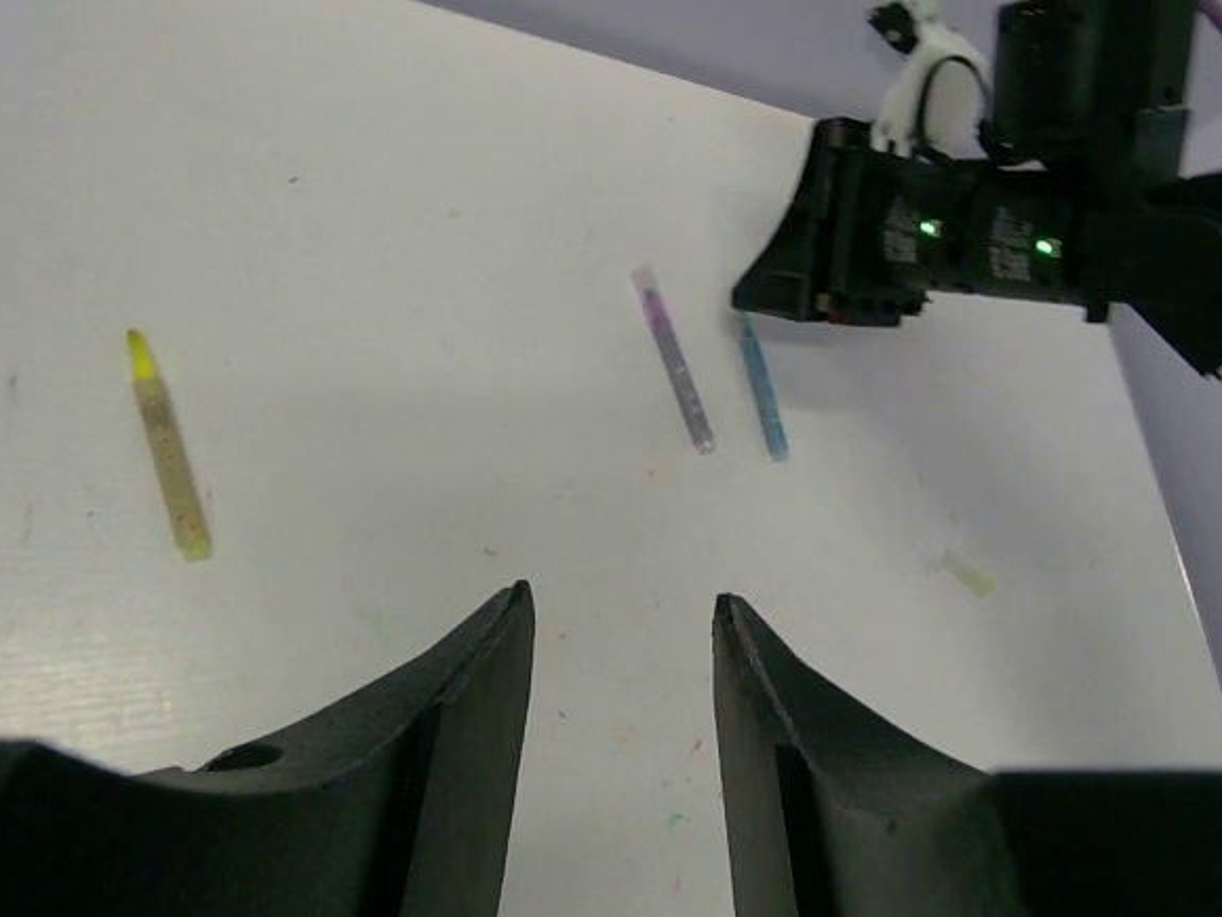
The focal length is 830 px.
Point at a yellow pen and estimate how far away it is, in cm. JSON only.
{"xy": [167, 447], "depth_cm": 35.4}
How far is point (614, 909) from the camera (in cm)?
39.0
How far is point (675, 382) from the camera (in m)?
0.494
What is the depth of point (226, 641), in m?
0.345
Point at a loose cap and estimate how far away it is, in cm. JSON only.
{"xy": [970, 572], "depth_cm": 57.2}
